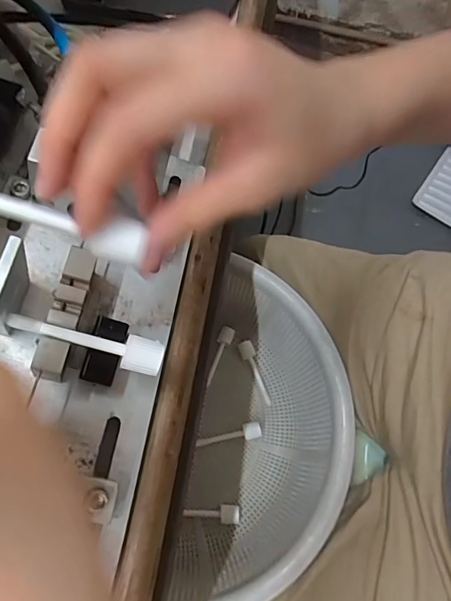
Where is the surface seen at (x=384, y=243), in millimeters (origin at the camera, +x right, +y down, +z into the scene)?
(422, -157, 1210)

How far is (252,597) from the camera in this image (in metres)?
0.39

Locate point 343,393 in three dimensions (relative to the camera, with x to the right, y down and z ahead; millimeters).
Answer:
(116, 92, 456)

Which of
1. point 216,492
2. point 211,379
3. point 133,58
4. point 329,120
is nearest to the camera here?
point 133,58

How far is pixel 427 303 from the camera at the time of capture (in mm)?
425

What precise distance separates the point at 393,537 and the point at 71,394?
0.988 feet

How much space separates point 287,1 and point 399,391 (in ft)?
4.83

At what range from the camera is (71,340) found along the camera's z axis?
225 mm

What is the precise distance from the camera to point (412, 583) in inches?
14.29

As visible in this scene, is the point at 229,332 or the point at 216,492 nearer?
the point at 216,492

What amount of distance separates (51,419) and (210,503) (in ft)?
1.07

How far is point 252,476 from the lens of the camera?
0.53m

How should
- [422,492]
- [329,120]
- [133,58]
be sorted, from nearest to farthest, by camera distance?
[133,58]
[329,120]
[422,492]

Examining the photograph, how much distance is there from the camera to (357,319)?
44.8 centimetres

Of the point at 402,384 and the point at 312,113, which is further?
the point at 402,384

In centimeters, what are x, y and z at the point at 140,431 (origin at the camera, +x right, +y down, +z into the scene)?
(-5.0, 7.5, 25.6)

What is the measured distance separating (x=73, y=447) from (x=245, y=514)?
328 mm

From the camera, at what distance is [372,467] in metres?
0.50

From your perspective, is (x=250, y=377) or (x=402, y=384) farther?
(x=250, y=377)

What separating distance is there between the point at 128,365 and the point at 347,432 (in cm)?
28.5

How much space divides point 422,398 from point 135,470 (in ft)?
0.86

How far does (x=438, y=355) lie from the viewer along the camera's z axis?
402 millimetres

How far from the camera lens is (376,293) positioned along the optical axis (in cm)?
44.7
